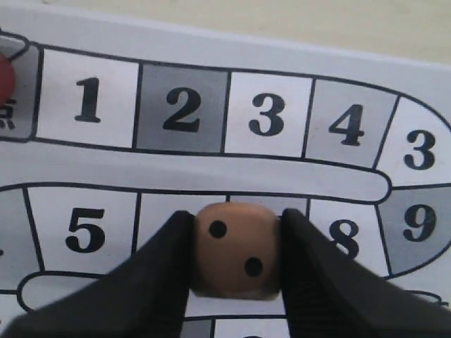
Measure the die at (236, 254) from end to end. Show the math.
Actual size ≈ 3.0 cm
Edge pixels: (234, 298), (239, 203)
Size in the image = sqrt((239 - 234)^2 + (298 - 203)^2) = 95 px
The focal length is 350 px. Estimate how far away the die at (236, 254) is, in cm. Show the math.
Depth = focal length * actual size / size in the image = 350 * 3.0 / 95 = 11.1 cm
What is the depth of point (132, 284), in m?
0.070
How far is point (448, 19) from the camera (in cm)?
20.3
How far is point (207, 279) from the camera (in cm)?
10.9
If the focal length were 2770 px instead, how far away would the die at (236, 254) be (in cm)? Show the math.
Depth = focal length * actual size / size in the image = 2770 * 3.0 / 95 = 87.5 cm
